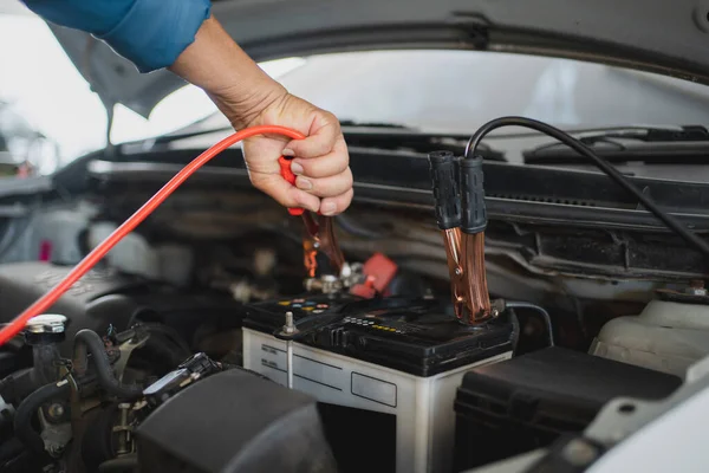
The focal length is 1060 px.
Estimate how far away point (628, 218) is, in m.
1.032
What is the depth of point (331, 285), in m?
1.181
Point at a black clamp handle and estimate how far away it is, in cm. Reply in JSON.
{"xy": [446, 189], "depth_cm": 96.5}
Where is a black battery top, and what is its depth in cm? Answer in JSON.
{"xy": [388, 331], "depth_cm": 97.2}
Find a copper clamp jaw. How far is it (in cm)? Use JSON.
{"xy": [462, 232], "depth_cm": 96.5}
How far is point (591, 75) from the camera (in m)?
1.350
